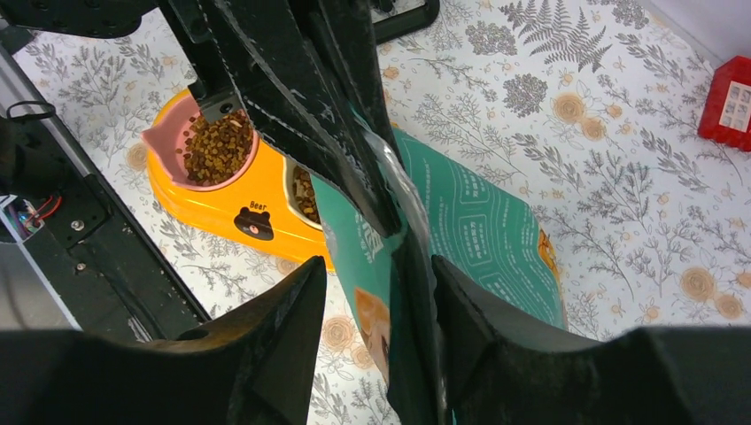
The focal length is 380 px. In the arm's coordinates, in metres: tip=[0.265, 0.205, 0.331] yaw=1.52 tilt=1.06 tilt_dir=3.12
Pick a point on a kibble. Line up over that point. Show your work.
Kibble: at (214, 159)
Going straight down, the gripper lands at: (394, 281)
Offset right in the picture: about -0.222 m
Offset up in the picture: about 0.151 m
Picture right, in the arm's axes = (cos(yaw), sin(yaw)) = (cos(1.52), sin(1.52)) = (0.051, 0.999)
Picture up, in the arm's axes = (-sin(yaw), cos(yaw)) = (-0.999, 0.051)
Move = offset right * picture right + offset up * picture up = -0.222 * (0.051, 0.999) + 0.151 * (-0.999, 0.051) = (-0.162, -0.214) m
Goal = tip + move = (0.265, 0.205) + (-0.162, -0.214) = (0.103, -0.009) m
Length of the move = sqrt((-0.162)^2 + (-0.214)^2) = 0.268 m
Already lined up (within 0.02 m)? 0.268 >= 0.02, so no
